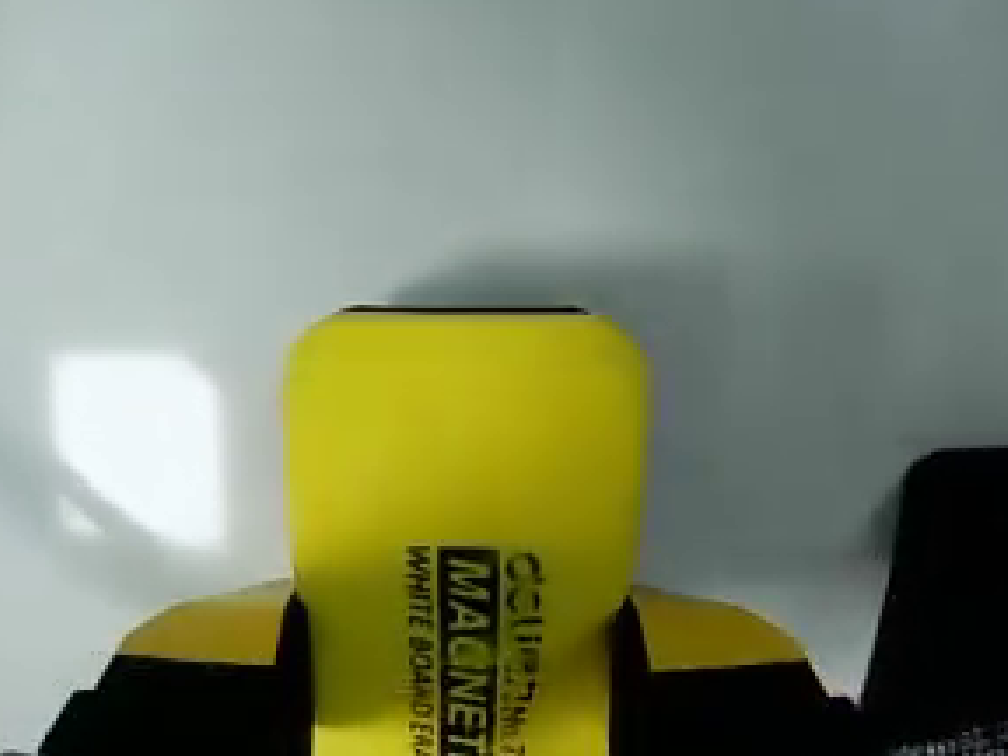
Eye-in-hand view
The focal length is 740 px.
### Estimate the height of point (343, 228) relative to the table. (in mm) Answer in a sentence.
Its height is 0 mm.

